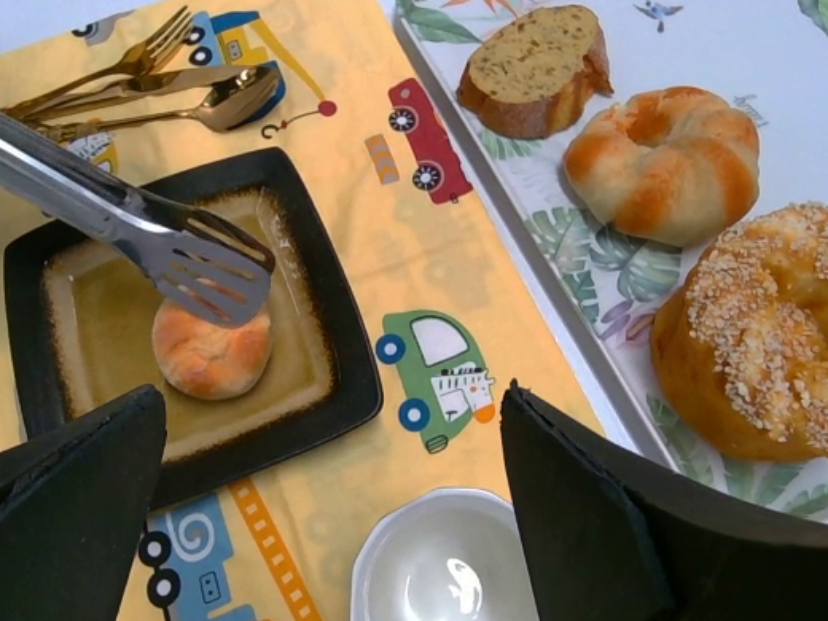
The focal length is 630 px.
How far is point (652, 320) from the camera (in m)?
0.37
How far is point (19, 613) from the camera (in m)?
0.09
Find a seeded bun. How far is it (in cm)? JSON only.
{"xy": [765, 339], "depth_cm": 27.9}
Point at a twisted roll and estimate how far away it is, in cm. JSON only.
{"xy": [661, 140], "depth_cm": 38.7}
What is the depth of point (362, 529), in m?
0.34
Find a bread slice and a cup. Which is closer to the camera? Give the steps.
Bread slice: at (534, 69), depth ≈ 41.1 cm
Cup: at (454, 602), depth ≈ 31.6 cm
Depths: 31.6 < 41.1
Closer to the camera: cup
